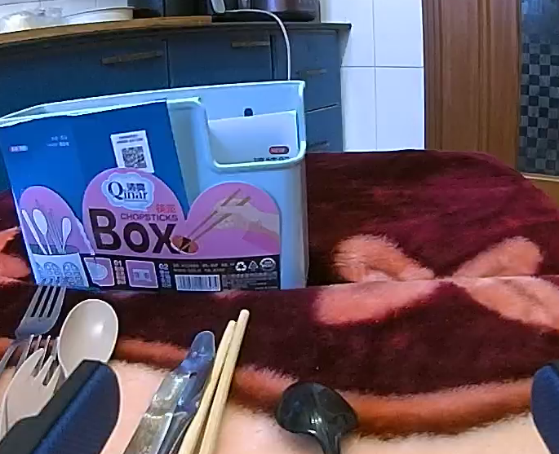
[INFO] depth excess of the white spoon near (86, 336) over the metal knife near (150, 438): 0.06m.
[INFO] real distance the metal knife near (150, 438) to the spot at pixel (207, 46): 1.04m.
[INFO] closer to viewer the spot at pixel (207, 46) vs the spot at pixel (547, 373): The spot at pixel (547, 373).
